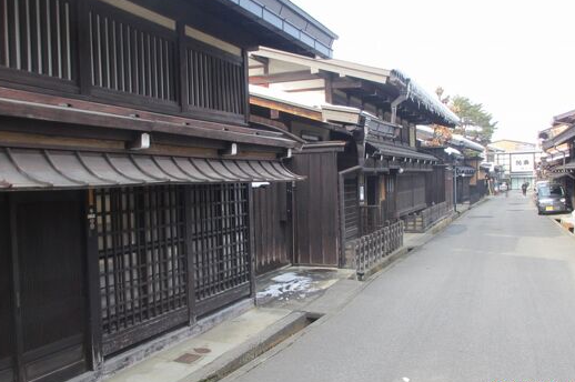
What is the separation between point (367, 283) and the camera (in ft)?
42.3

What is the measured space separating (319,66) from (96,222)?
470 inches

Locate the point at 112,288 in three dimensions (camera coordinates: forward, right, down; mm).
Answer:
(6705, -2303, 1280)

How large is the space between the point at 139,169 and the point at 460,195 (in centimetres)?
4916

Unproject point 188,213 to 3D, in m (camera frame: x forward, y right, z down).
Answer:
(8.12, -1.57, 0.36)

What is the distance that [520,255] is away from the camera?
55.9ft

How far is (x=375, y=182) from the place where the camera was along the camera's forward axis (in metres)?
21.3

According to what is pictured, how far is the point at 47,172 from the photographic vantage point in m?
4.77

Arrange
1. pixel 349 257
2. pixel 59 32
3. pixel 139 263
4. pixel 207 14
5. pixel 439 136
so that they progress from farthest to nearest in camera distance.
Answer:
pixel 439 136 > pixel 349 257 > pixel 207 14 > pixel 139 263 > pixel 59 32

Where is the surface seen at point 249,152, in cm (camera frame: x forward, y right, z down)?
(900, -67, -67)

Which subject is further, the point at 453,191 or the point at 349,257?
the point at 453,191

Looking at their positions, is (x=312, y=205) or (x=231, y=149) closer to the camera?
(x=231, y=149)

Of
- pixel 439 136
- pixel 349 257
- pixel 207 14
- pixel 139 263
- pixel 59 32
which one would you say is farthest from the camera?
pixel 439 136

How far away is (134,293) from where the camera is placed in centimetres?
704

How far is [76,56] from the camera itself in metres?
6.25

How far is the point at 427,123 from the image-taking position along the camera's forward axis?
99.8ft

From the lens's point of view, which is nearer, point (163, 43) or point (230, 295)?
point (163, 43)

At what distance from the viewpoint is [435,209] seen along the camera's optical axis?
28.3 m

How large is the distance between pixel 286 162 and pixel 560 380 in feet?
31.8

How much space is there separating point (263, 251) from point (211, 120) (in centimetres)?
539

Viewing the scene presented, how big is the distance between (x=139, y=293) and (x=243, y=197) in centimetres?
351

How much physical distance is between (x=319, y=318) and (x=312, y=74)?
33.2 ft

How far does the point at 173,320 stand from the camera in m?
7.75
